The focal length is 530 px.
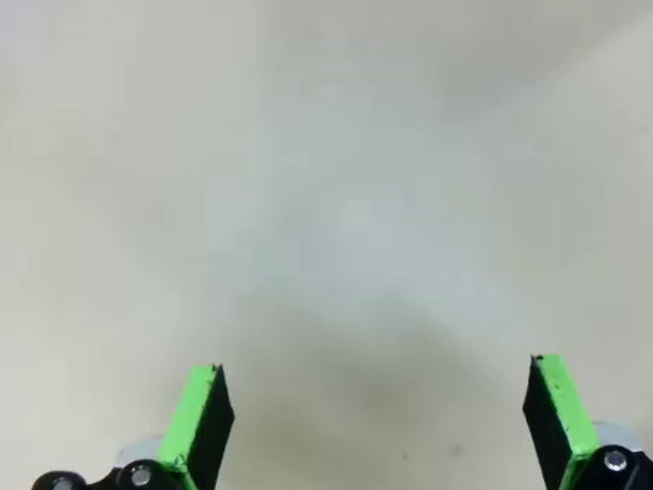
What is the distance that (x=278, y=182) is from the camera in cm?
24.7

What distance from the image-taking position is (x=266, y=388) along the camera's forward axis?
239 mm

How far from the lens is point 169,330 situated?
23.8 cm

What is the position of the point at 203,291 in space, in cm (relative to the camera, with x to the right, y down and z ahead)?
(-5.7, 2.1, 24.1)

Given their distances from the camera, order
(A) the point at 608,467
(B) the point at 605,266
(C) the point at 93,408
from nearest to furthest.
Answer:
(A) the point at 608,467 → (C) the point at 93,408 → (B) the point at 605,266

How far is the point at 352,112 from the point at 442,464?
6.98 inches

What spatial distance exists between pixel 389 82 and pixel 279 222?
3.45 inches

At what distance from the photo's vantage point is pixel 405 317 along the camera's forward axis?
0.247 m

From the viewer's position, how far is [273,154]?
248mm

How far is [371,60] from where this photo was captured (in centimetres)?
25.5

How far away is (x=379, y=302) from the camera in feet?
0.809

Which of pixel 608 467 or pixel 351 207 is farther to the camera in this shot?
pixel 351 207

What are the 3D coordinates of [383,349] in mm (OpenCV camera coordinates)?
(26, 49, 245)

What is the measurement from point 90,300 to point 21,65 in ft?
0.431

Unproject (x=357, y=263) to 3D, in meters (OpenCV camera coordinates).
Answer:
(0.014, 0.008, 0.247)

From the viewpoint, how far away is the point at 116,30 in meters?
0.247

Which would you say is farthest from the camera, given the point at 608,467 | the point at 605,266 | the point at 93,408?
the point at 605,266

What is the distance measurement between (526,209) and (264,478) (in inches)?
7.24

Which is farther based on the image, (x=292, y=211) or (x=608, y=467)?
(x=292, y=211)

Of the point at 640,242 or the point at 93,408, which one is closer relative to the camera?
the point at 93,408

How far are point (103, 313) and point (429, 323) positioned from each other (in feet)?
0.505

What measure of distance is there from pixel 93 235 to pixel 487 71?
0.702 feet

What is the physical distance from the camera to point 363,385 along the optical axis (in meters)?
0.243
